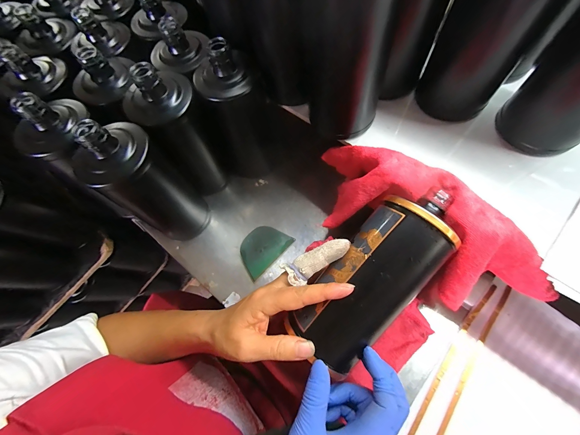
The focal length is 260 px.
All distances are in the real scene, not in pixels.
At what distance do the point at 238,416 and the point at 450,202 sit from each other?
0.307 m

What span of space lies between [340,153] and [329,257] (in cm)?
14.3

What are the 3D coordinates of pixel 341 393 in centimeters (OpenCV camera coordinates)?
(4.7, 16.1, 23.5)

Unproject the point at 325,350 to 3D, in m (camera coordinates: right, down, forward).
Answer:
(0.033, 0.122, 0.236)

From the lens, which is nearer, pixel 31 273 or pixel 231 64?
pixel 231 64

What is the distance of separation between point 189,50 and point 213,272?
0.951ft

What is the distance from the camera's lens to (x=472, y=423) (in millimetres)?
292

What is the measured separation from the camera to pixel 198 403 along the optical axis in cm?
26.7

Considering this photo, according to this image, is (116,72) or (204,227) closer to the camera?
(116,72)

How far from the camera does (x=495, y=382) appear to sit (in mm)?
307

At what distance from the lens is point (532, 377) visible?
306 mm

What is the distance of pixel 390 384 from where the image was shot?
203 millimetres

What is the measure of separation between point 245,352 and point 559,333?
1.263ft

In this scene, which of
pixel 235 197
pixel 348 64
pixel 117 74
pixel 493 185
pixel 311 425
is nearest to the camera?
pixel 311 425

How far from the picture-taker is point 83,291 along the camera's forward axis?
537 millimetres

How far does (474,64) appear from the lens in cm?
24.9

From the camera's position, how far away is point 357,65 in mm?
238

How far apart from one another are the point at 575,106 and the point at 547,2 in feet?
0.312

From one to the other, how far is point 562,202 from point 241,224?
1.242 ft

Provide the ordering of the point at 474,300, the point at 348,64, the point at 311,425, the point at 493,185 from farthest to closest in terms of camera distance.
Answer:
the point at 474,300, the point at 493,185, the point at 348,64, the point at 311,425

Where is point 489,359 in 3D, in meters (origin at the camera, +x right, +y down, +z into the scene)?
(0.243, 0.173, 0.313)

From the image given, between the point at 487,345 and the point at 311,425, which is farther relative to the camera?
the point at 487,345

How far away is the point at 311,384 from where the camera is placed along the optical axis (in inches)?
8.24
